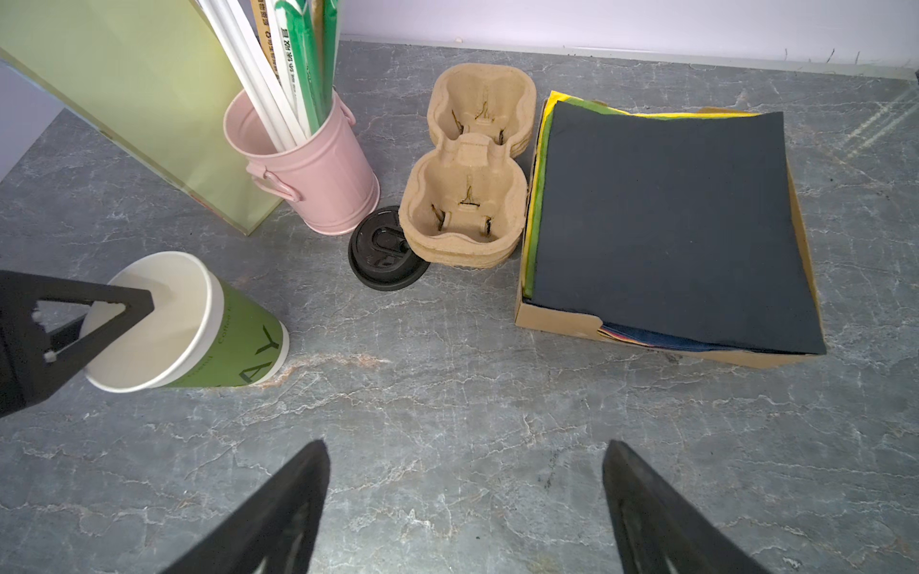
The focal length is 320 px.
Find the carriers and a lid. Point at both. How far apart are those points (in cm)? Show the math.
Carriers: at (468, 208), depth ≈ 32.1 cm
Lid: at (383, 254), depth ≈ 31.8 cm
Offset across the image ≈ 9.4 cm
Depth offset = 32.1 - 31.8 = 0.3 cm
Distance = √(offset across the image² + depth offset²) = √(9.4² + 0.3²) = 9.4 cm
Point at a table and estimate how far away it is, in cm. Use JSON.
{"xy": [448, 396], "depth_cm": 28.1}
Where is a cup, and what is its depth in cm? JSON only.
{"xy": [238, 343], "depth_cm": 23.5}
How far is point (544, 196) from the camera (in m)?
0.286
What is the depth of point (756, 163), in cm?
27.6
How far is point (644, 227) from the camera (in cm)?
26.9
